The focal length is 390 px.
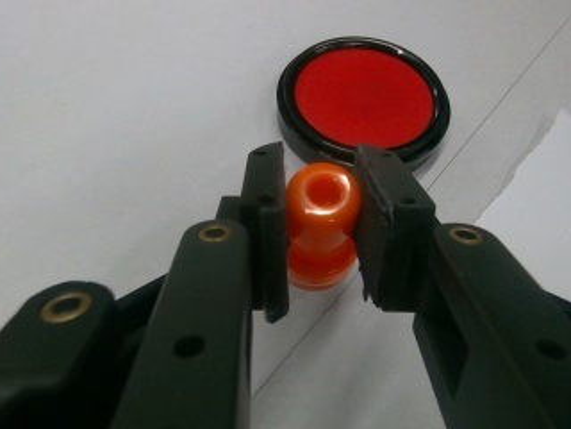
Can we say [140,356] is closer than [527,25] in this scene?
Yes

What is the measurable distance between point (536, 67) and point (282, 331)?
0.173 metres

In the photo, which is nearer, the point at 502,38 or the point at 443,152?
the point at 443,152

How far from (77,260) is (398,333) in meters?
0.107

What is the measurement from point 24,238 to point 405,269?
0.408 feet

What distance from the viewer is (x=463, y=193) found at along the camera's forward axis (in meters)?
0.146

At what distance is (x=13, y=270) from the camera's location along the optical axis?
0.126 meters

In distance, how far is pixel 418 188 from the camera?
0.278 ft

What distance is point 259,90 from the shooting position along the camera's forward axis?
0.169 m

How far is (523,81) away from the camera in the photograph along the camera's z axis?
17.7cm

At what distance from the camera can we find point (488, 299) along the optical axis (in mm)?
58

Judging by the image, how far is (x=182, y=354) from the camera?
0.052m

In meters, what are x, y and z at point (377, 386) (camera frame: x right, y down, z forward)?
(0.027, 0.051, 0.113)

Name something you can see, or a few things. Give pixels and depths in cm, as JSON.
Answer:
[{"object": "orange stamp", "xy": [322, 222], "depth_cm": 9.5}]

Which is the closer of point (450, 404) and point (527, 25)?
point (450, 404)

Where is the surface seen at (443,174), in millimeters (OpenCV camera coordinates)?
(62, -16, 150)

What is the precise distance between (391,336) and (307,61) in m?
0.111

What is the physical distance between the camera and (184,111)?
161 millimetres
